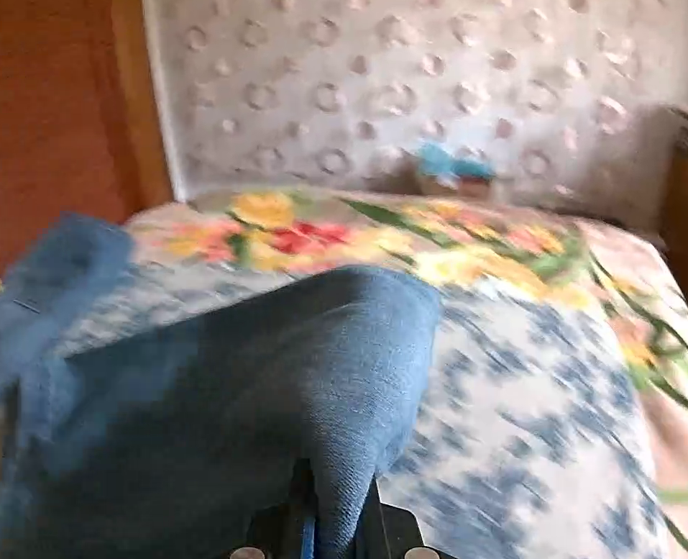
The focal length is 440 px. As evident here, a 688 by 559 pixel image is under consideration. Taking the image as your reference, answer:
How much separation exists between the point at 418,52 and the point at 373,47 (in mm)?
188

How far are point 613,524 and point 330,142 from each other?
194.6cm

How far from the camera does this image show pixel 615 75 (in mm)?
1473

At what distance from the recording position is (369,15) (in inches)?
65.17

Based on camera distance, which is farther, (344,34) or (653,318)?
(344,34)

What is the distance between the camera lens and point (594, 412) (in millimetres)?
304

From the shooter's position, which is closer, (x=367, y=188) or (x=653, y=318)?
(x=653, y=318)

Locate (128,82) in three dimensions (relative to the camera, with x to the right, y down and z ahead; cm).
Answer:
(-63.4, -62.7, 115.3)

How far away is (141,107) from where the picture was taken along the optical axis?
4.061 ft

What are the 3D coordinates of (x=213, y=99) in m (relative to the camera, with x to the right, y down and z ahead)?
(-0.616, -0.894, 1.990)

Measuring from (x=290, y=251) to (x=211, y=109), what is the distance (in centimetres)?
120.5

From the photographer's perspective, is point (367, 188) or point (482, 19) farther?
point (367, 188)

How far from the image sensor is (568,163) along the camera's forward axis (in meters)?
1.728

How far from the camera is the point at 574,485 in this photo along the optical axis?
248mm

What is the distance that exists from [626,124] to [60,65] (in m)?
2.009

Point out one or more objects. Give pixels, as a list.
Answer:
- pants [193,419]

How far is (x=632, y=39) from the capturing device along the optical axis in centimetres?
136.8

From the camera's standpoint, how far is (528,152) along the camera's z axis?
1774 mm
